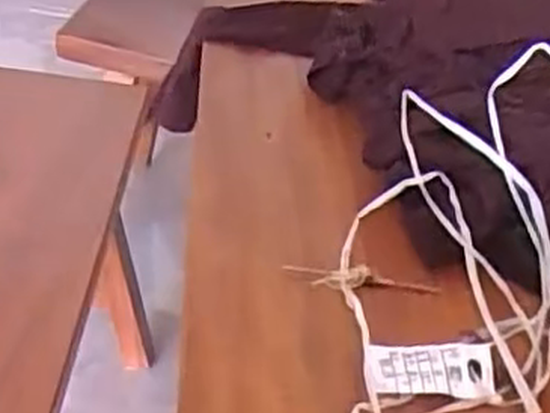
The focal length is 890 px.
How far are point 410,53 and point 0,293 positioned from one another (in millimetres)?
575

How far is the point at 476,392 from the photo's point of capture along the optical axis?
521 millimetres

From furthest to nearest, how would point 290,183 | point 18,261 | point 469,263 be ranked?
1. point 18,261
2. point 290,183
3. point 469,263

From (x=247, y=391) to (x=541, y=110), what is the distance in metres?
0.275

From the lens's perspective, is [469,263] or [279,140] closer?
[469,263]

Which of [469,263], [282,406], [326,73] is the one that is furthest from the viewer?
[326,73]

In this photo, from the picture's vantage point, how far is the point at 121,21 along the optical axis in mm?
1465

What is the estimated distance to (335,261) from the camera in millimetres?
603

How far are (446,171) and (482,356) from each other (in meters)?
0.141

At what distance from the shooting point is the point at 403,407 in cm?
50.9

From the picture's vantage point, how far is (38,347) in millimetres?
1034

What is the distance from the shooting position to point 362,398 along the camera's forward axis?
496 millimetres

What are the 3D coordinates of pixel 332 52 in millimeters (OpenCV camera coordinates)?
(49, -133, 777)

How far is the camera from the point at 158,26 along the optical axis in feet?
4.495

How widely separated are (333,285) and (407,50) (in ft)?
0.746

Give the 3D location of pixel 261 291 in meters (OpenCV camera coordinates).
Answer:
(-0.009, 0.055, 0.576)

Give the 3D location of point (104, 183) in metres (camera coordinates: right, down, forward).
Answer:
(-0.188, -0.026, 0.974)

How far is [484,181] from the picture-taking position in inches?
24.07

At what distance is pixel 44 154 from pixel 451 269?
52.9cm

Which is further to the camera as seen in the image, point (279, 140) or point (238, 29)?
point (238, 29)

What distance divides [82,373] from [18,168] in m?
0.595

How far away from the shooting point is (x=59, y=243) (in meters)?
0.990

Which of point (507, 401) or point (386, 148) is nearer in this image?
point (507, 401)
